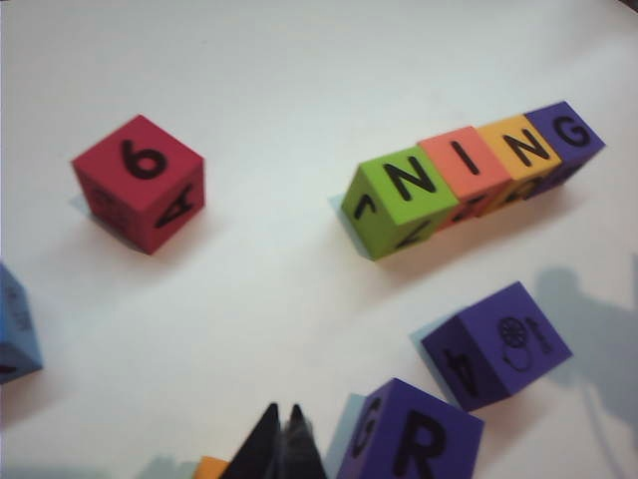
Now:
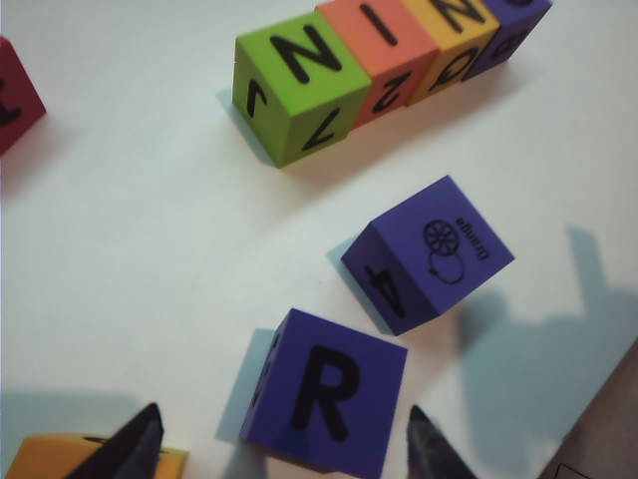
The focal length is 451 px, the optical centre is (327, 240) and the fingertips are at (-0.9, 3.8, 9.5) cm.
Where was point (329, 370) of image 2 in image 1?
[423, 432]
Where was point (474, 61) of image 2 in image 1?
[537, 186]
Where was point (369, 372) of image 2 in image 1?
[453, 438]
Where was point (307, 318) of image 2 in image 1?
[407, 387]
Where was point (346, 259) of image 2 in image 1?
[426, 342]
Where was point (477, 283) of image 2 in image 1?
[540, 373]
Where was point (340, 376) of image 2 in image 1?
[431, 438]
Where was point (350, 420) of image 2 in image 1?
[437, 475]
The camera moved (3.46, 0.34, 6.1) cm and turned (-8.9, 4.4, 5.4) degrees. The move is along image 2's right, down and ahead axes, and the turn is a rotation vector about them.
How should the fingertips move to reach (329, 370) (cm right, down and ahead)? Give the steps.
In image 1: (423, 432)
Lens distortion: small
Without the rotation = (423, 432) rotated by (8.9, -4.4, -5.4) degrees = (397, 344)
Shift in x = 397 - 329 = 68 px
Pixels from centre = 397 - 327 = 70 px
Depth = (focal length · move right - pixels from centre · move ahead) / shift = (451 · 3.46 - 70 · 6.1) / 68 = (1560.46 - 427) / 68 = 1133.46 / 68 = 16.7 cm
Right of the camera = (x - centre x) · depth / focal length = (329 - 327) · 16.7 / 451 = 0.1 cm
Down from the camera = (y - centre y) · depth / focal length = (370 - 240) · 16.7 / 451 = 4.8 cm
Offset = (right, down, depth) - fingertips = (0.1, 4.8, 16.7) - (-0.9, 3.8, 9.5) = (1.0, 1.0, 7.2) cm
Between the fingers? no
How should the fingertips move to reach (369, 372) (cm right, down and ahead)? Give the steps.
In image 1: (453, 438)
Lens distortion: small
Without the rotation = (453, 438) rotated by (8.9, -4.4, -5.4) degrees = (425, 346)
Shift in x = 425 - 369 = 56 px
Pixels from centre = 425 - 327 = 98 px
Depth = (focal length · move right - pixels from centre · move ahead) / shift = (451 · 3.46 - 98 · 6.1) / 56 = (1560.46 - 597.8) / 56 = 962.66 / 56 = 17.2 cm
Right of the camera = (x - centre x) · depth / focal length = (369 - 327) · 17.2 / 451 = 1.6 cm
Down from the camera = (y - centre y) · depth / focal length = (372 - 240) · 17.2 / 451 = 5.0 cm
Offset = (right, down, depth) - fingertips = (1.6, 5.0, 17.2) - (-0.9, 3.8, 9.5) = (2.5, 1.2, 7.7) cm
Between the fingers? no
